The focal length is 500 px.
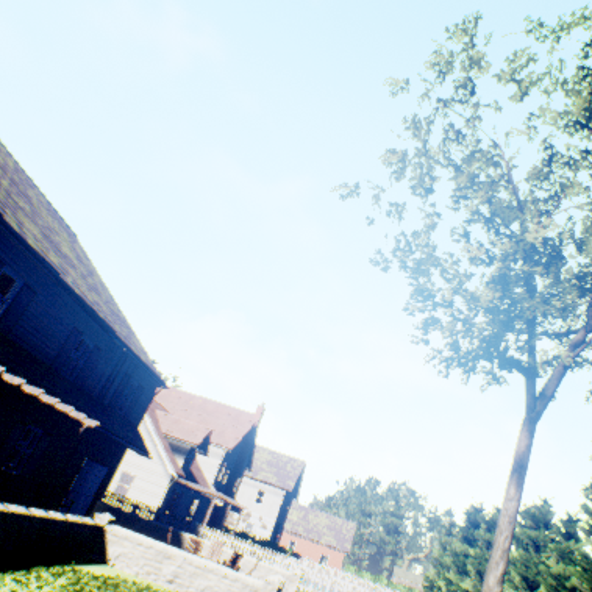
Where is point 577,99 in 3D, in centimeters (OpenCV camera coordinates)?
(865, -602, 1460)

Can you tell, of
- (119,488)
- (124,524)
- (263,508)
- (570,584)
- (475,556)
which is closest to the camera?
(124,524)

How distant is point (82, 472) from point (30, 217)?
11177 millimetres

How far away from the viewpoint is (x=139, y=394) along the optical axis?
25.1 meters

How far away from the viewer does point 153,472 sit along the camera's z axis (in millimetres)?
32529

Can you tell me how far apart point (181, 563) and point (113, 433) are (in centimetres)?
887

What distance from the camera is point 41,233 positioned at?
1775cm

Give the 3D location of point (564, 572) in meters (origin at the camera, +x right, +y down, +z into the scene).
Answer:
(20.00, 20.51, 35.63)

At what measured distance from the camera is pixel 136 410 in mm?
25354

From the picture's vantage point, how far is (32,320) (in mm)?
16814

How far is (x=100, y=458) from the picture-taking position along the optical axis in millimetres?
23378

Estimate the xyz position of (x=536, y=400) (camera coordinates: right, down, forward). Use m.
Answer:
(8.84, 3.84, 17.61)

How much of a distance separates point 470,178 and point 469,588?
47.9m

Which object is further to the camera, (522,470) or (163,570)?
(522,470)

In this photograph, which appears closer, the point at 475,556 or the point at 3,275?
the point at 3,275

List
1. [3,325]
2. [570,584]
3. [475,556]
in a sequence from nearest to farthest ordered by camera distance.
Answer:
[3,325]
[570,584]
[475,556]

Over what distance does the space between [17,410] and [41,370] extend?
5.04 ft

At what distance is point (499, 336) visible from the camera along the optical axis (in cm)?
1732

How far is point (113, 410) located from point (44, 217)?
881 centimetres

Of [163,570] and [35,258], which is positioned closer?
[163,570]

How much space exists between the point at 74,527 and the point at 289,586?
37.2ft

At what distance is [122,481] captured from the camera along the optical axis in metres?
32.7
